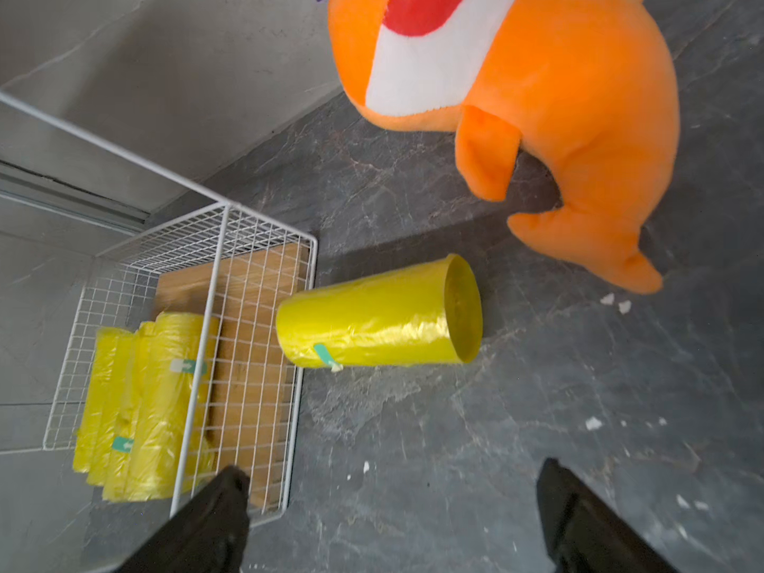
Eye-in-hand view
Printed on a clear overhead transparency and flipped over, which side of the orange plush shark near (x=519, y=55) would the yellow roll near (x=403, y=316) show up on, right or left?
right
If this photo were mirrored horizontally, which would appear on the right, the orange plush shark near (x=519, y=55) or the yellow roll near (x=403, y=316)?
the yellow roll
